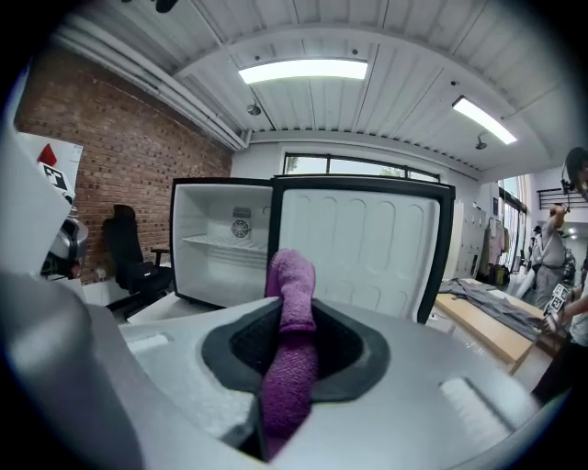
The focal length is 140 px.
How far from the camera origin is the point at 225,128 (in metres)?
1.718

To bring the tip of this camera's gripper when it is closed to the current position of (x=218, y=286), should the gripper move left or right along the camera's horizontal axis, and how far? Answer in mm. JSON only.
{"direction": "left", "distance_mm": 308}

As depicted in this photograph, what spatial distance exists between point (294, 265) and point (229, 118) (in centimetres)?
288.1

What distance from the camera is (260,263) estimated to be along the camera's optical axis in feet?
1.975

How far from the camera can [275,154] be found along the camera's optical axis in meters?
2.456

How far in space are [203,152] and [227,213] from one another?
2111mm

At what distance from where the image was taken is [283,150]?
8.046 feet

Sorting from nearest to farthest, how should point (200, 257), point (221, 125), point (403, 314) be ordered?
point (403, 314), point (200, 257), point (221, 125)

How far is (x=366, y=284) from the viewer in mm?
247

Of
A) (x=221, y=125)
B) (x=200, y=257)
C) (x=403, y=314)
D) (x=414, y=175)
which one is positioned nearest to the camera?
(x=403, y=314)

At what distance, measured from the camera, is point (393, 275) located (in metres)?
0.223

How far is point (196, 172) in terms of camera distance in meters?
1.782

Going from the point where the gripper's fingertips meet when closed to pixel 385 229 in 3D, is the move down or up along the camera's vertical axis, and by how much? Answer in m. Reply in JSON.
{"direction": "up", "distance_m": 0.060}

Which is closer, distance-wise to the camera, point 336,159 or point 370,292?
point 370,292

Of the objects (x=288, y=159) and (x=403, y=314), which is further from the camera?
(x=288, y=159)

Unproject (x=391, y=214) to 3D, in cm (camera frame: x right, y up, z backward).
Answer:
(17.0, 3.3, -22.0)

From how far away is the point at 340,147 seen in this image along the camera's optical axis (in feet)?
7.297

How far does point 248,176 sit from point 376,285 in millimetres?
2857

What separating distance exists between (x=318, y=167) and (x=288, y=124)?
97.3 cm

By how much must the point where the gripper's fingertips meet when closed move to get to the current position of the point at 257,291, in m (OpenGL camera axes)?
(-0.144, -0.172, -0.392)

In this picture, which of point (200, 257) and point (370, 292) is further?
point (200, 257)

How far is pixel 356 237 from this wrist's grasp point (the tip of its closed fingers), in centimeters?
19.3

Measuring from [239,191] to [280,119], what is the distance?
2.339 metres

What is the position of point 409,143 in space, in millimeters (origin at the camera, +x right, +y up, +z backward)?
(2083, 1660, -1890)

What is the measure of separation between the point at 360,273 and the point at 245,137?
3015 mm

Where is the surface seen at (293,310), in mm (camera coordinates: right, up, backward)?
(-2, -55, -89)

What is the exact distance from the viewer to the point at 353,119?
1.726m
